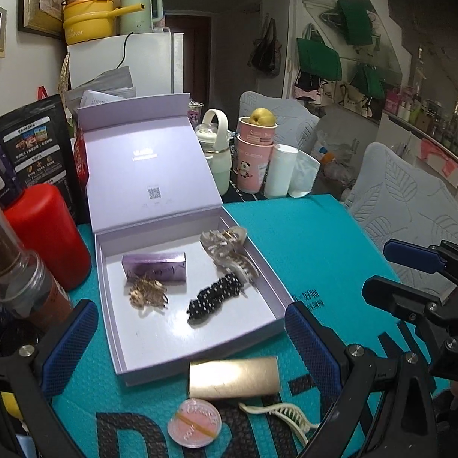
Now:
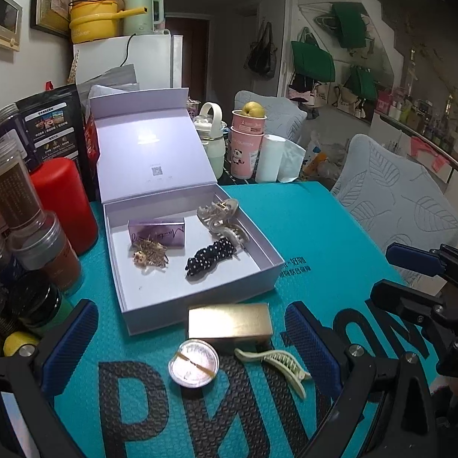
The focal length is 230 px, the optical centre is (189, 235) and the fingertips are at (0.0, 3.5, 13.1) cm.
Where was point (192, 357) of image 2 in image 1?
[193, 419]
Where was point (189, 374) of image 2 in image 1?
[189, 435]
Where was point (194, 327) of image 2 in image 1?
[196, 385]
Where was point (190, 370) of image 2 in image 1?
[191, 431]
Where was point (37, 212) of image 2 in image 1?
[17, 256]
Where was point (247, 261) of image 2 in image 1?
[256, 298]
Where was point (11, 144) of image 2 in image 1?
out of view
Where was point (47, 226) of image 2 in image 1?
[31, 270]
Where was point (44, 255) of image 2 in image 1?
[29, 302]
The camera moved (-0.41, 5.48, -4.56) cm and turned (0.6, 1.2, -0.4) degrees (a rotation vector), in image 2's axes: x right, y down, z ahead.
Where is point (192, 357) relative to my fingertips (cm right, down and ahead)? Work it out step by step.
In image 1: (193, 419)
Lens distortion: too large to triangulate
Depth by eye: about 22.1 cm
Right of the camera: about 0.3 cm
Down from the camera: about 13.0 cm
Offset = (right, down, depth) - fingertips = (0.3, 13.0, 22.1) - (0.0, 3.5, 13.1) = (0.3, 9.5, 9.0) cm
Is that point where the fingertips would close? no
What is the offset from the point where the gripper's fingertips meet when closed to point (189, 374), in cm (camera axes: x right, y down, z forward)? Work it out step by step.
In image 1: (189, 435)
Lens distortion: too large to triangulate
Depth by eye: about 20.7 cm
Right of the camera: about 0.0 cm
Down from the camera: about 14.3 cm
Offset = (right, down, depth) - fingertips = (0.0, 14.3, 20.7) - (0.0, 3.5, 13.1) = (0.0, 10.8, 7.6) cm
Is that point where the fingertips would close? no
